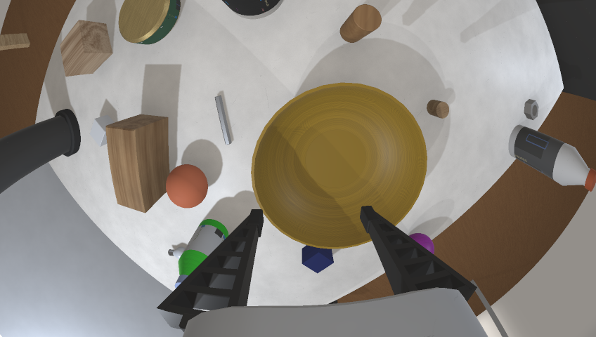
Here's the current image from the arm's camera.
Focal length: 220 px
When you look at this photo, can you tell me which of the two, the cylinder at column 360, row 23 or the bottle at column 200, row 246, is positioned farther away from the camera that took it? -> the bottle
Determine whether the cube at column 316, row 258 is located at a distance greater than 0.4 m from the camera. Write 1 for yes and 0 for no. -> 0
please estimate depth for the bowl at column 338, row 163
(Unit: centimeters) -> 27.1 cm
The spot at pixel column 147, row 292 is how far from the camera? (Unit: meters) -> 0.372 m
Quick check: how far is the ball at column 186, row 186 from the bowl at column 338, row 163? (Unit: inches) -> 7.3 in
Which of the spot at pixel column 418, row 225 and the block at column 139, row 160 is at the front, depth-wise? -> the block at column 139, row 160
